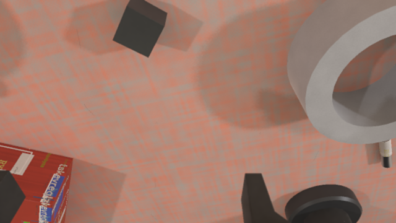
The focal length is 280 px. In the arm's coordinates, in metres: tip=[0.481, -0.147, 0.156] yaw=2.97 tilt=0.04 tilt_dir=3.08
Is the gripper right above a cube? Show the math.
Cube: at (140, 26)
Where the gripper would land: (158, 51)
Error right in the picture ~ -0.006 m
Error up in the picture ~ 0.030 m
Picture right, in the arm's axes = (cos(yaw), sin(yaw)) = (cos(2.97), sin(2.97)) = (-0.985, 0.171)
Picture up, in the arm's axes = (-sin(yaw), cos(yaw)) = (-0.171, -0.985)
Move = error right * picture right + error up * picture up = -0.006 * (-0.985, 0.171) + 0.030 * (-0.171, -0.985) = (0.001, -0.031) m
New position = tip + move = (0.481, -0.147) + (0.001, -0.031) = (0.482, -0.178) m
Distance to move = sqrt(0.001**2 + (-0.031)**2) = 0.031 m
Lined up (within 0.02 m)? 0.031 >= 0.02, so no
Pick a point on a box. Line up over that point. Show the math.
Box: at (38, 182)
Where the gripper would land: (158, 51)
Error right in the picture ~ -0.120 m
Error up in the picture ~ -0.115 m
Picture right, in the arm's axes = (cos(yaw), sin(yaw)) = (cos(2.97), sin(2.97)) = (-0.985, 0.171)
Picture up, in the arm's axes = (-sin(yaw), cos(yaw)) = (-0.171, -0.985)
Move = error right * picture right + error up * picture up = -0.120 * (-0.985, 0.171) + (-0.115) * (-0.171, -0.985) = (0.138, 0.093) m
New position = tip + move = (0.481, -0.147) + (0.138, 0.093) = (0.619, -0.054) m
Distance to move = sqrt(0.138**2 + 0.093**2) = 0.166 m
Lined up already (within 0.02 m)? 0.166 >= 0.02, so no
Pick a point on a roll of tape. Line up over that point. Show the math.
Roll of tape: at (326, 59)
Where the gripper would land: (158, 51)
Error right in the picture ~ 0.114 m
Error up in the picture ~ 0.016 m, ignoring height (the point only appears below the landing spot because of the viewpoint)
Picture right, in the arm's axes = (cos(yaw), sin(yaw)) = (cos(2.97), sin(2.97)) = (-0.985, 0.171)
Picture up, in the arm's axes = (-sin(yaw), cos(yaw)) = (-0.171, -0.985)
Move = error right * picture right + error up * picture up = 0.114 * (-0.985, 0.171) + 0.016 * (-0.171, -0.985) = (-0.115, 0.004) m
New position = tip + move = (0.481, -0.147) + (-0.115, 0.004) = (0.366, -0.143) m
Distance to move = sqrt((-0.115)**2 + 0.004**2) = 0.115 m
Lined up already (within 0.02 m)? 0.115 >= 0.02, so no
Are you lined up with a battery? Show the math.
Battery: at (386, 153)
Where the gripper would land: (158, 51)
Error right in the picture ~ 0.227 m
Error up in the picture ~ -0.112 m
Picture right, in the arm's axes = (cos(yaw), sin(yaw)) = (cos(2.97), sin(2.97)) = (-0.985, 0.171)
Picture up, in the arm's axes = (-sin(yaw), cos(yaw)) = (-0.171, -0.985)
Move = error right * picture right + error up * picture up = 0.227 * (-0.985, 0.171) + (-0.112) * (-0.171, -0.985) = (-0.204, 0.149) m
New position = tip + move = (0.481, -0.147) + (-0.204, 0.149) = (0.277, 0.002) m
Distance to move = sqrt((-0.204)**2 + 0.149**2) = 0.253 m
Lined up (within 0.02 m)? 0.253 >= 0.02, so no
